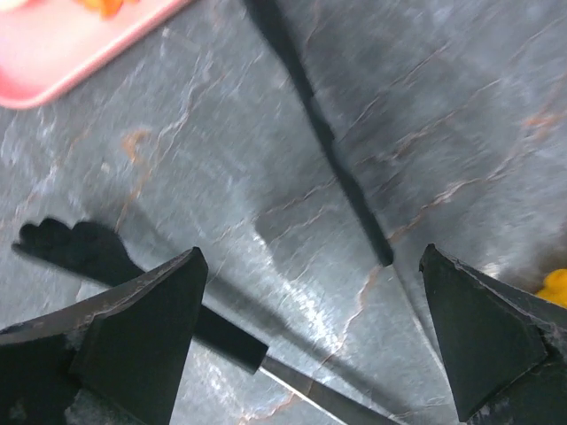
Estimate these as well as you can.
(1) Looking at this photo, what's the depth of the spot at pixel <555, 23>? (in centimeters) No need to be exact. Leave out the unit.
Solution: 13
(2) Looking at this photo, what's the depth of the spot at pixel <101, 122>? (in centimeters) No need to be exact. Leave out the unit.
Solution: 20
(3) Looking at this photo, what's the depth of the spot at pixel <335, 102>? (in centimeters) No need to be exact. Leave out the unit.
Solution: 16
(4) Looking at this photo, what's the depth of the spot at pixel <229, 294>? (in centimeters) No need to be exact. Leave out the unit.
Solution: 19
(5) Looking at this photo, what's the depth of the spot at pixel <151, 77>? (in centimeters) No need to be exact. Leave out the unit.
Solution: 19
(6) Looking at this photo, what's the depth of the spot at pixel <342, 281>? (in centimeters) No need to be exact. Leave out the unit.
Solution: 17
